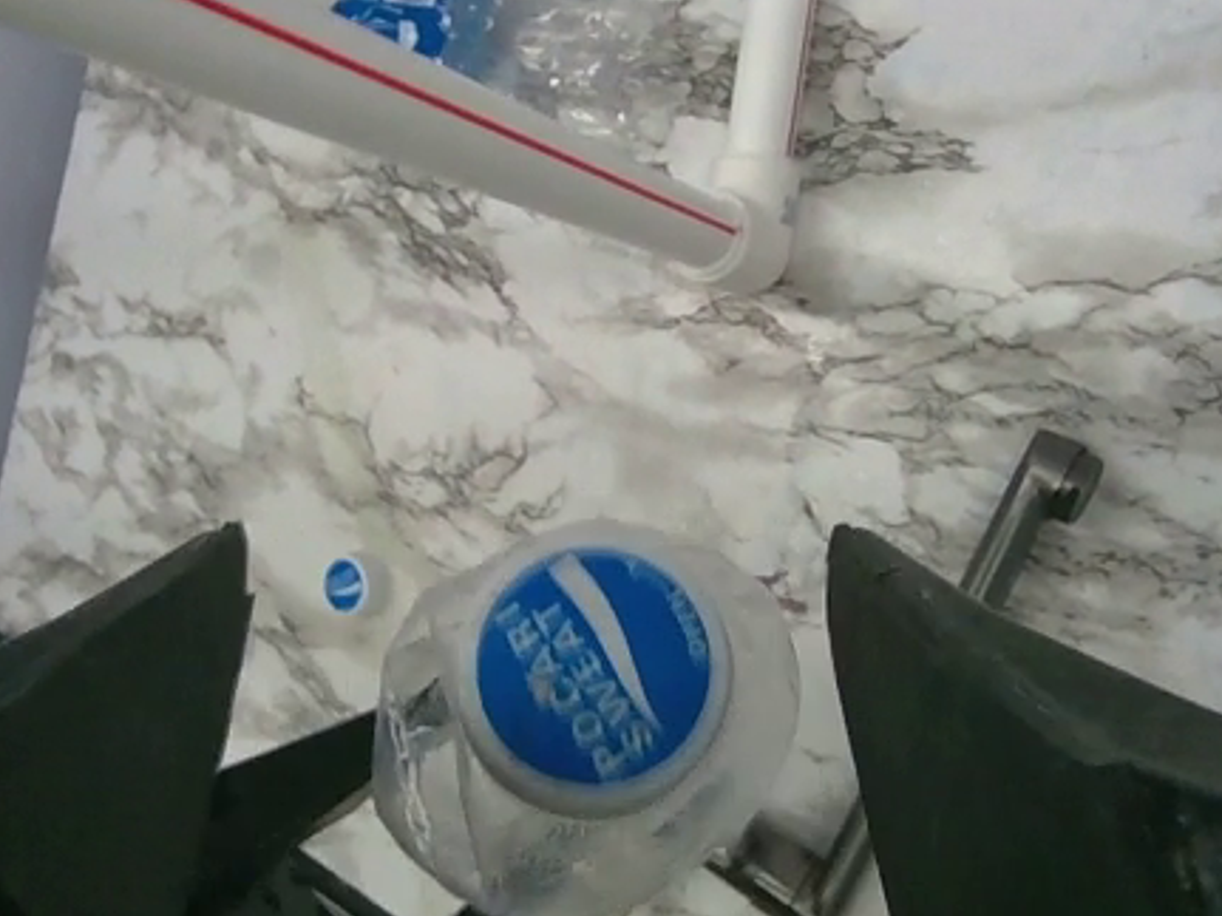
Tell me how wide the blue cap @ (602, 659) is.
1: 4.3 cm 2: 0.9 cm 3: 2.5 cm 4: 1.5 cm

3

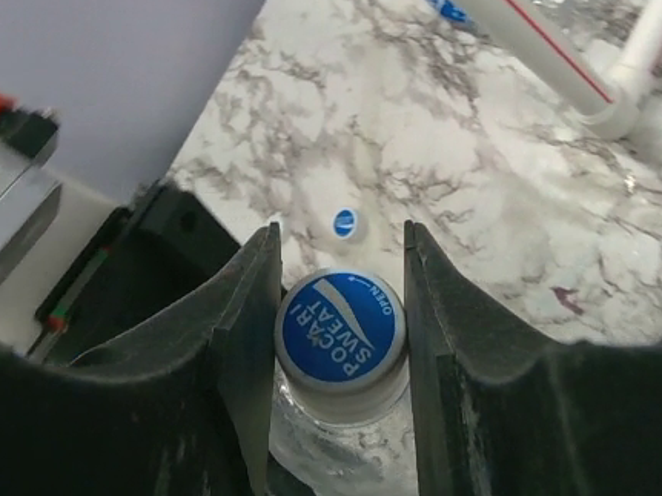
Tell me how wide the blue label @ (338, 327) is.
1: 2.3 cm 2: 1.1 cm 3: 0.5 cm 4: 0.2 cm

1

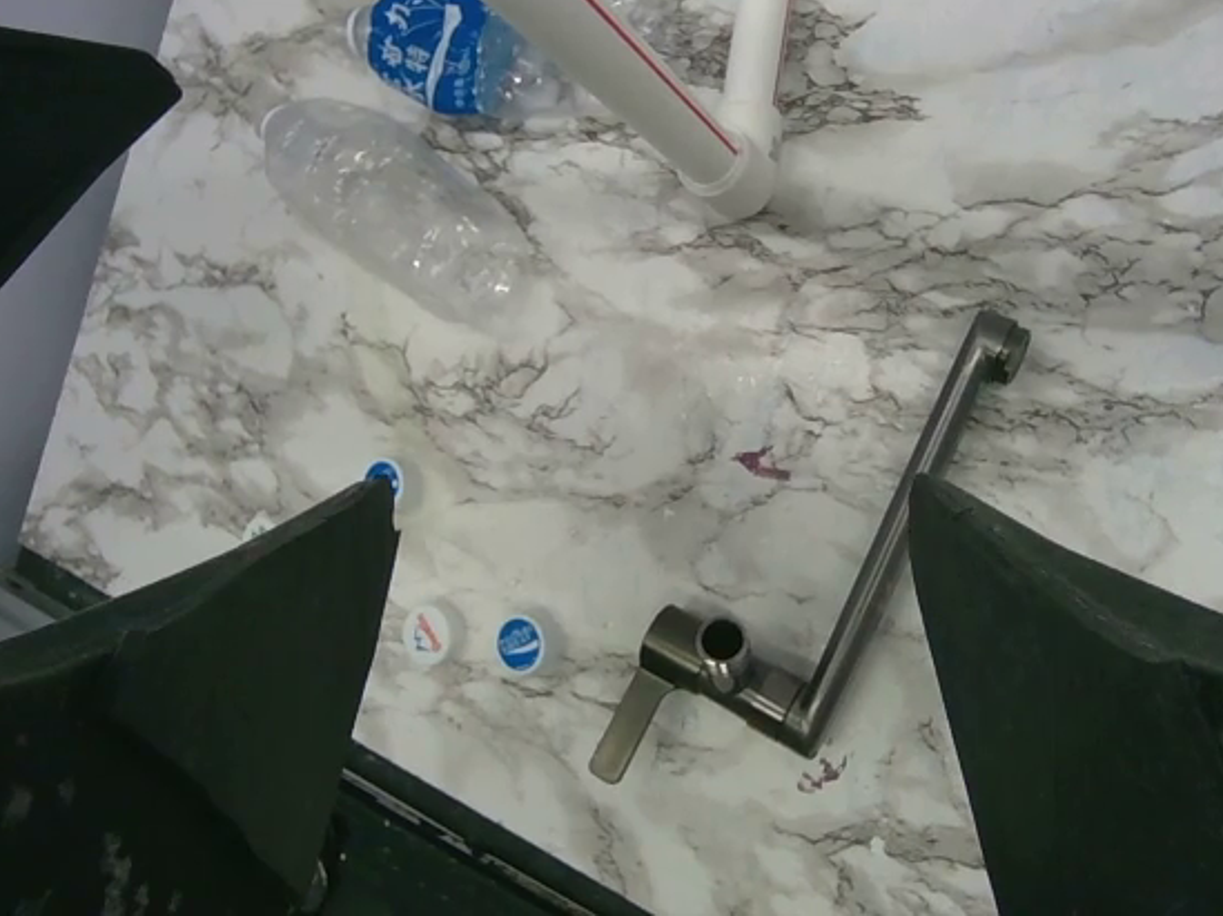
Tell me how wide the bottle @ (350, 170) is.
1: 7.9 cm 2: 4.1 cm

1

